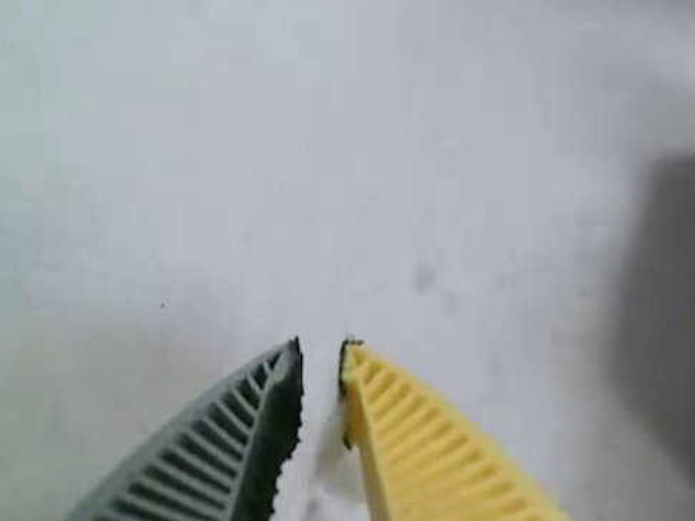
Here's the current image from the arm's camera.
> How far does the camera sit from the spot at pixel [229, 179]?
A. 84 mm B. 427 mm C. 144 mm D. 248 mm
D
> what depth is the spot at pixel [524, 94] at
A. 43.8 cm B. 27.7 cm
B
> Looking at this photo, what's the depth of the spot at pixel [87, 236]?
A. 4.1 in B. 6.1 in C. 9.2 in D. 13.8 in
C
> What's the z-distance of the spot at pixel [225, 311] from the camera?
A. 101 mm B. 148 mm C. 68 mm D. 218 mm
D
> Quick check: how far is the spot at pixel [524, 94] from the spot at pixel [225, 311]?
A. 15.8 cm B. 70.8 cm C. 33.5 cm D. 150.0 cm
A
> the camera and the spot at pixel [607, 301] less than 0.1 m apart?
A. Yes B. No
B
